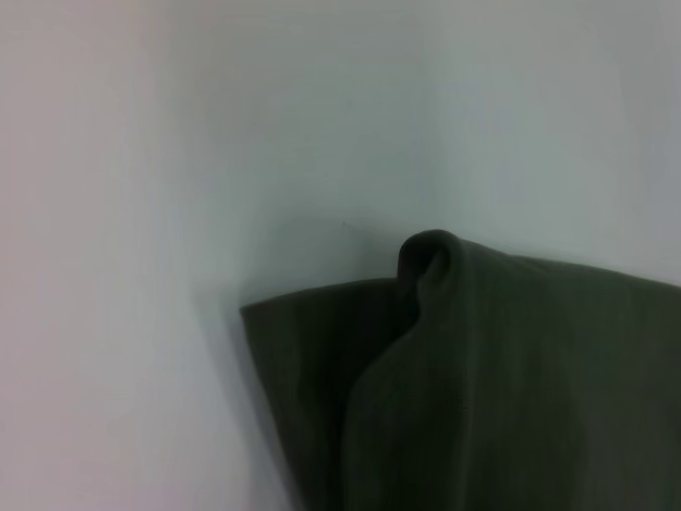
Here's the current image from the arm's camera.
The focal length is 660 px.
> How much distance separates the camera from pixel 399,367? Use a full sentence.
In this image, the depth of pixel 399,367 is roughly 0.199 meters.
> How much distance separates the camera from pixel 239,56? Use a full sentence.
In this image, the depth of pixel 239,56 is roughly 0.213 meters.
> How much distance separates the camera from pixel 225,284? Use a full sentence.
In this image, the depth of pixel 225,284 is roughly 0.189 meters.
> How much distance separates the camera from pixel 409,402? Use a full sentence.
In this image, the depth of pixel 409,402 is roughly 0.198 meters.
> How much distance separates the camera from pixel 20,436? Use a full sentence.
In this image, the depth of pixel 20,436 is roughly 0.149 meters.
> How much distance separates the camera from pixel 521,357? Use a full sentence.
In this image, the depth of pixel 521,357 is roughly 0.231 meters.
